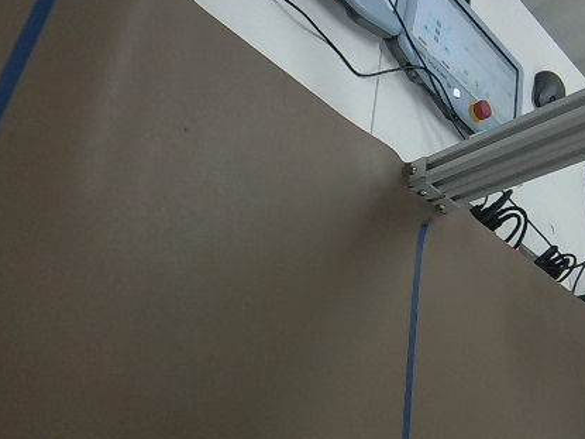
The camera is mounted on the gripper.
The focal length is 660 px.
Which is closer: pixel (465, 68), pixel (207, 67)? Tell me briefly. -> Going with pixel (207, 67).
How far off is pixel (557, 229) from whoever took this picture in m? Tell me briefly. -> Somewhere near 1.140 m.
Is pixel (243, 141) less than 0.9 m away from where the picture was taken? -> yes
Guess how far pixel (508, 273) is from the lens. Answer in m. Answer in a sentence. -> The depth is 0.776 m.
